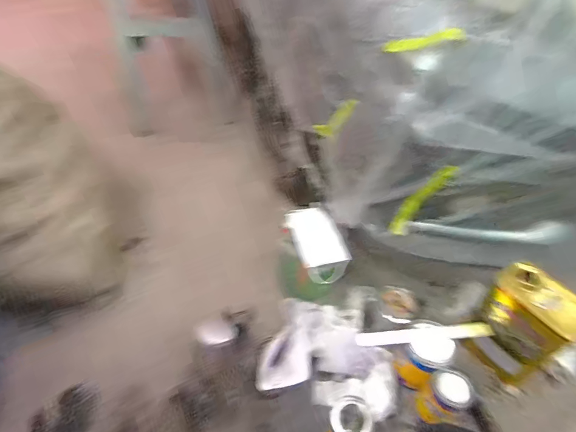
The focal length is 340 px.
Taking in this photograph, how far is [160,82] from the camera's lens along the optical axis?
6.510 feet

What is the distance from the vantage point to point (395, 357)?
0.737 metres

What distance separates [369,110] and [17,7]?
222.7 centimetres

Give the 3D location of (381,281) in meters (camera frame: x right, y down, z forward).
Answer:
(0.295, 0.202, 1.024)

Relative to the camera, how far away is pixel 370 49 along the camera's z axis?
61.8cm

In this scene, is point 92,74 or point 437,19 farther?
point 92,74

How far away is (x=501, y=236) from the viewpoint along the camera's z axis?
2.454ft

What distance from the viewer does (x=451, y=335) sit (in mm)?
686

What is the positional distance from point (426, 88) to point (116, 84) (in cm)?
181.6

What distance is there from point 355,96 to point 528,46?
31.2 cm

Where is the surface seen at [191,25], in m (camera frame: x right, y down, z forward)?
(-0.563, -1.128, 2.108)

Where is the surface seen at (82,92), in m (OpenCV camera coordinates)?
(-1.078, -0.654, 1.910)

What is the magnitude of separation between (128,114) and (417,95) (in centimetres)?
177.7

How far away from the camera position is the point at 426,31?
545mm

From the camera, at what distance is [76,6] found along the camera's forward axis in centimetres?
191.3

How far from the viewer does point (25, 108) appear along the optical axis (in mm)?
905

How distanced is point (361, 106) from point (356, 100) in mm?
14

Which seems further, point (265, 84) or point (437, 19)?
point (265, 84)

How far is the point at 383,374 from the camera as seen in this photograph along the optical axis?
2.384ft

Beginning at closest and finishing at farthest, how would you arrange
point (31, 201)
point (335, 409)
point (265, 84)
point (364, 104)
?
point (335, 409) < point (364, 104) < point (31, 201) < point (265, 84)

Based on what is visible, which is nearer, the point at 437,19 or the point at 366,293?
the point at 437,19

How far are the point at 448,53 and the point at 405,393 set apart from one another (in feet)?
2.178

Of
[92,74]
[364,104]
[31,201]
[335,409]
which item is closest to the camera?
[335,409]
